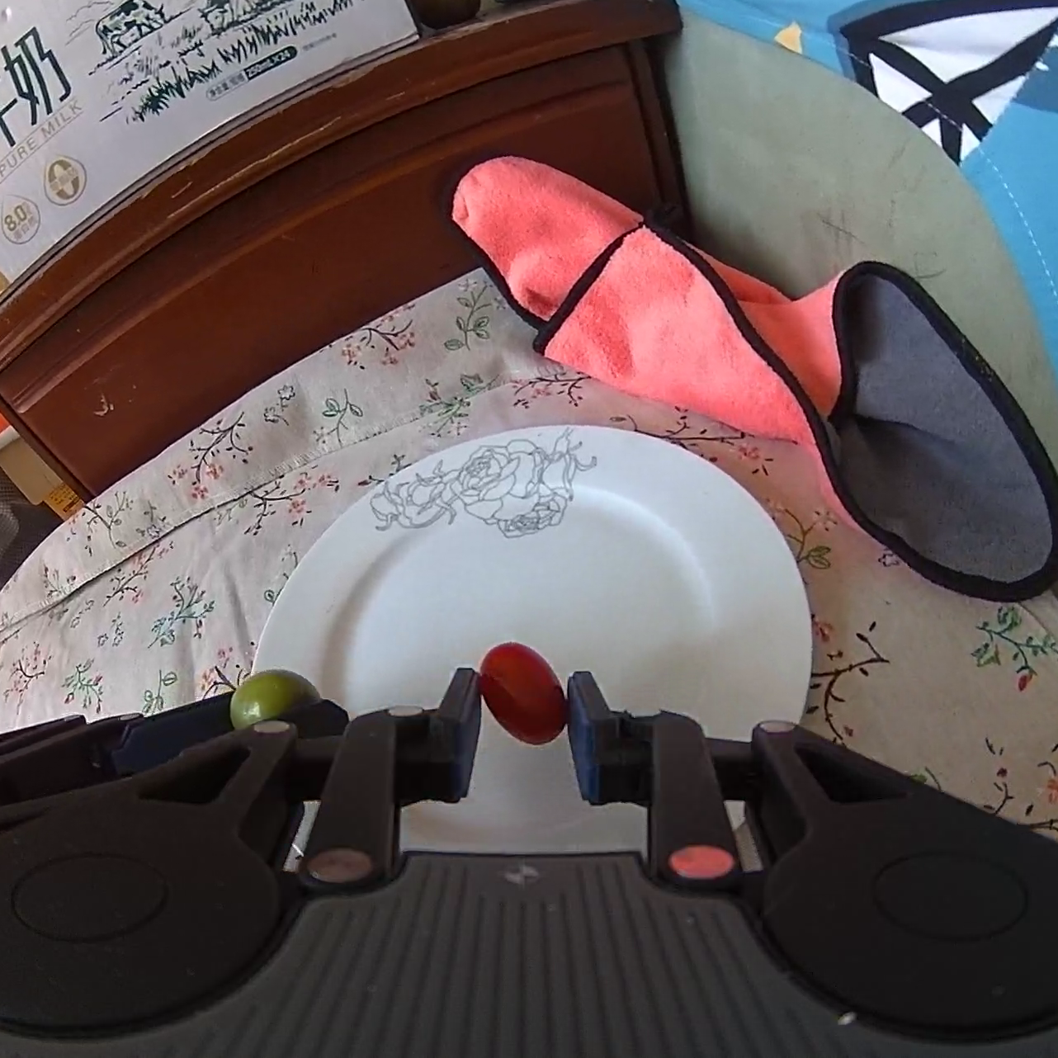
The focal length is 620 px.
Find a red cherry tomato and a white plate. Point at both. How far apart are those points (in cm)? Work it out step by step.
Red cherry tomato: at (521, 691), depth ≈ 13.5 cm
White plate: at (608, 549), depth ≈ 23.2 cm
Difference in the image plane ≈ 4.5 cm
Depth difference = 23.2 - 13.5 = 9.7 cm
Distance = √(difference in the image plane² + depth difference²) = √(4.5² + 9.7²) = 10.7 cm
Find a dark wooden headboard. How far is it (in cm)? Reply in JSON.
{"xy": [305, 225], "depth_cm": 28.6}
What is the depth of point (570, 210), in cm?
27.9
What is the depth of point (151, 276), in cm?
27.3
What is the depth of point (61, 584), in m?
0.339
